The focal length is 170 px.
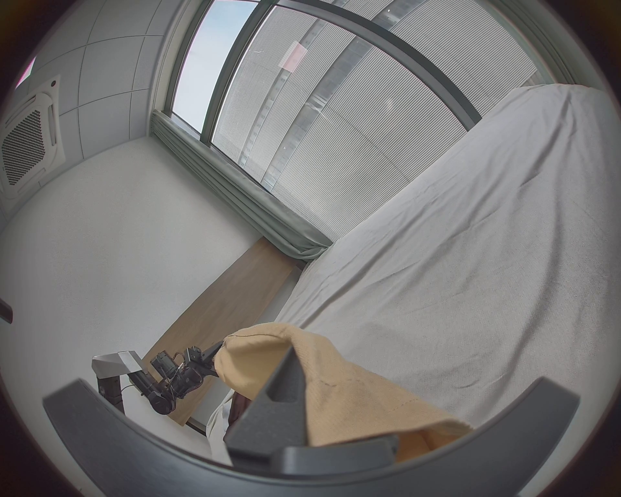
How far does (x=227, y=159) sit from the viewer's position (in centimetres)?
139.9

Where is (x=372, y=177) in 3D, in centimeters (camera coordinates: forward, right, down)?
(103.4, 41.8, -47.8)

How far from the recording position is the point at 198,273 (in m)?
1.024

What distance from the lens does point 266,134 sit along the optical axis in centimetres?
115.0

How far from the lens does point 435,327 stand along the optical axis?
0.223m

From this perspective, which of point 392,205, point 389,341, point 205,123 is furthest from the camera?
point 205,123

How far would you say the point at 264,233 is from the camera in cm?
140.9

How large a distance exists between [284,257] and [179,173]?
53.78 inches

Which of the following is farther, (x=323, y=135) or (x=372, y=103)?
(x=323, y=135)

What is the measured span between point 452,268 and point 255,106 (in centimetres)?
156.2

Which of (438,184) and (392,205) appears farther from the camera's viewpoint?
(392,205)

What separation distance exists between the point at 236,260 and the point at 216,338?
1.940 ft

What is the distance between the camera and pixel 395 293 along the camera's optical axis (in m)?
0.377

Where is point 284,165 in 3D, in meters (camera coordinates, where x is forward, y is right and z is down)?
(1.244, -0.206, -0.662)

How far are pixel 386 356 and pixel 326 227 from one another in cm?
119.7

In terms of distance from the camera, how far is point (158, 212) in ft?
3.391

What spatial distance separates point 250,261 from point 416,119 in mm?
1494

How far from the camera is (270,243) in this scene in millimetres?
1475

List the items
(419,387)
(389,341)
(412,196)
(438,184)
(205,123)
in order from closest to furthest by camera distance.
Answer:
(419,387) → (389,341) → (438,184) → (412,196) → (205,123)

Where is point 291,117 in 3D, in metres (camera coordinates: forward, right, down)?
(1.008, -0.132, -0.937)

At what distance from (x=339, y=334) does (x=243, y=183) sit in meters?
1.298

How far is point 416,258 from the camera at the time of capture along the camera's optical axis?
397 millimetres

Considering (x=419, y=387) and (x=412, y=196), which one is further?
(x=412, y=196)
